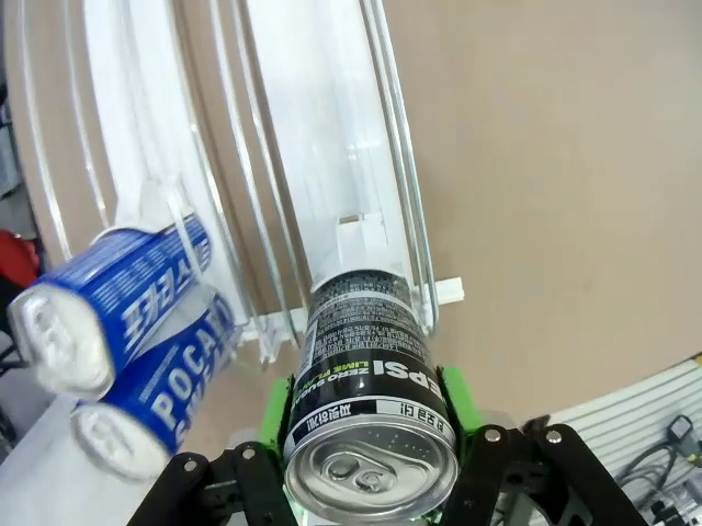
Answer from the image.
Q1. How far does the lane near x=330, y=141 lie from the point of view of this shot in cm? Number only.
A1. 22.9

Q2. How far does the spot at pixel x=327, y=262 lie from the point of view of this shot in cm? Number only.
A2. 25.2

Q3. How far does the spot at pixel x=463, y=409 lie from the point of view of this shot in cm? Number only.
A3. 11.2

